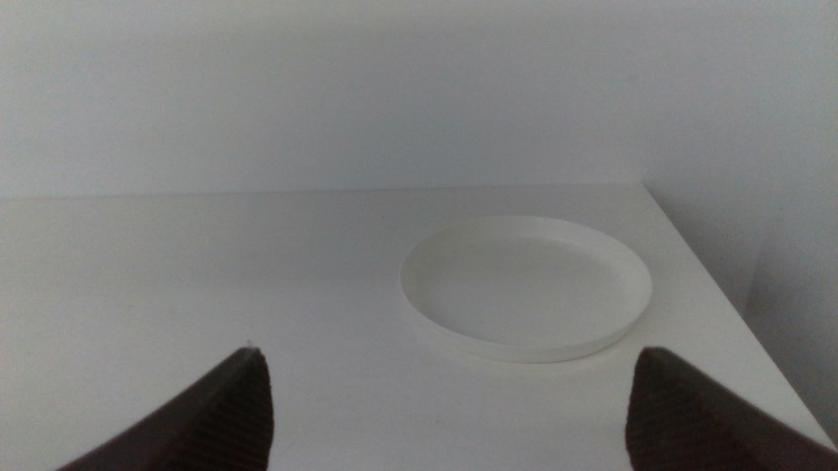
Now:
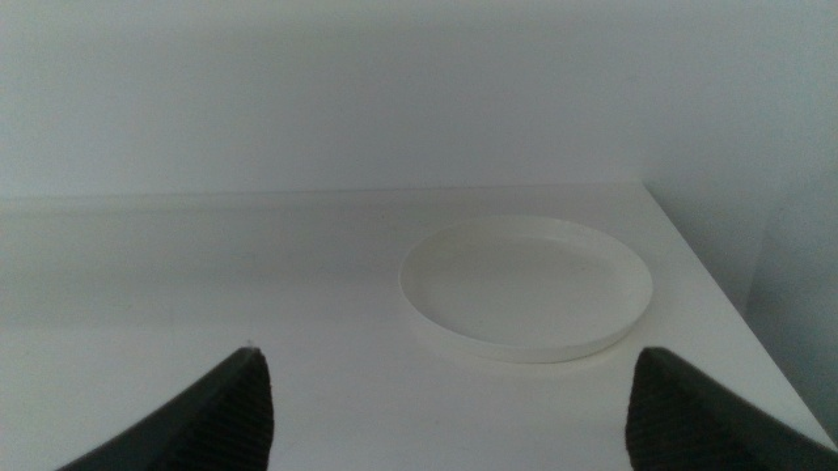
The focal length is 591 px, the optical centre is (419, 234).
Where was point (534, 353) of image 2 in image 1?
[534, 353]
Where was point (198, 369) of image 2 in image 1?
[197, 368]
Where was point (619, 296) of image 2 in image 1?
[619, 296]
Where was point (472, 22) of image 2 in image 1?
[472, 22]
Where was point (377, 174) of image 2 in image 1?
[377, 174]
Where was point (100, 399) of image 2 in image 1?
[98, 398]
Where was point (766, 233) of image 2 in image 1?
[766, 234]
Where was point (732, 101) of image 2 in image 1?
[732, 101]
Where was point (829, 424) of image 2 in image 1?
[828, 424]
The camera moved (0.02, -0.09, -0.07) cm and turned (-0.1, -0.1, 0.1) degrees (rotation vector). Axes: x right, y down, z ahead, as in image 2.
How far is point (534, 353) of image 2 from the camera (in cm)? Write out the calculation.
In image 1: (534, 353)
Lens distortion: small
With the camera's turn undone = (534, 353) rotated by (0.1, 0.1, -0.1) degrees = (535, 352)
Parallax in x = 535 - 534 = 1 px, too small to triangulate
Depth by eye: about 37.9 cm
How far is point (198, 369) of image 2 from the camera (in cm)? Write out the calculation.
In image 1: (197, 368)
Lens distortion: small
With the camera's turn undone = (197, 368) rotated by (0.1, 0.1, -0.1) degrees = (198, 367)
Parallax in y = 367 - 369 = -2 px, too small to triangulate
Depth by eye: about 39.4 cm
